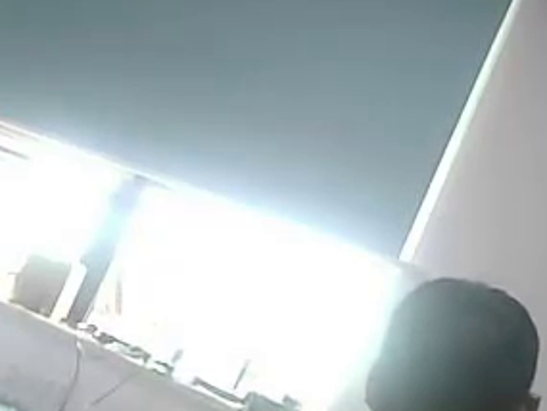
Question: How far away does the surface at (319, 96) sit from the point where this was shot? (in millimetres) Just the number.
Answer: 1930

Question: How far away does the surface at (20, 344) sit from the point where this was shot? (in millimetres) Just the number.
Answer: 2136

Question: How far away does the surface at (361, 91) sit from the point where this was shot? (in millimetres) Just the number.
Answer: 1904

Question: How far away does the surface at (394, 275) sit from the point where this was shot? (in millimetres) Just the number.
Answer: 1761

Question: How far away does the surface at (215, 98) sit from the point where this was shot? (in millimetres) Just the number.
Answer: 2007

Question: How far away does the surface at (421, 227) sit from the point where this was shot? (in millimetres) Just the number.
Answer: 1762

